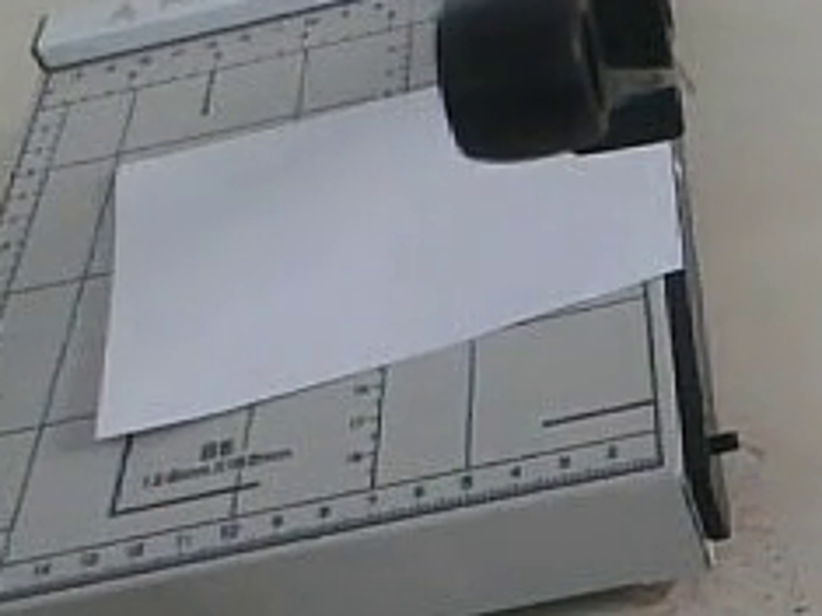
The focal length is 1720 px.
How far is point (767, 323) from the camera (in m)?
0.410
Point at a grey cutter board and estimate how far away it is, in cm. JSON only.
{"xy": [484, 477], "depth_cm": 34.2}
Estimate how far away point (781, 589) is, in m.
0.353
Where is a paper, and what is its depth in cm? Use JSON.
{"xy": [313, 250], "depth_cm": 40.9}
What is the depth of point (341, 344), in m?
0.382
